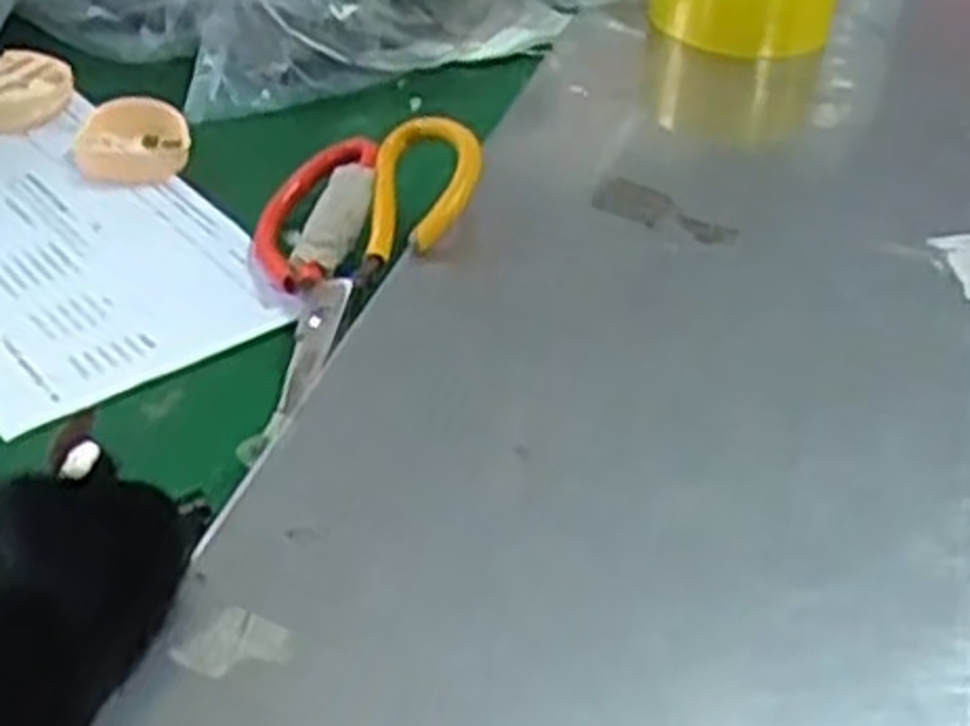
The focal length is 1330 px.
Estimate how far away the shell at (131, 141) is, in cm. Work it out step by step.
Endpoints: (73, 142), (191, 141)
Actual size ≈ 5.9 cm
Apparent size = sqrt((191 - 73)^2 + (142 - 141)^2) = 118 px
Depth = focal length * actual size / apparent size = 1330 * 5.9 / 118 = 66.5 cm
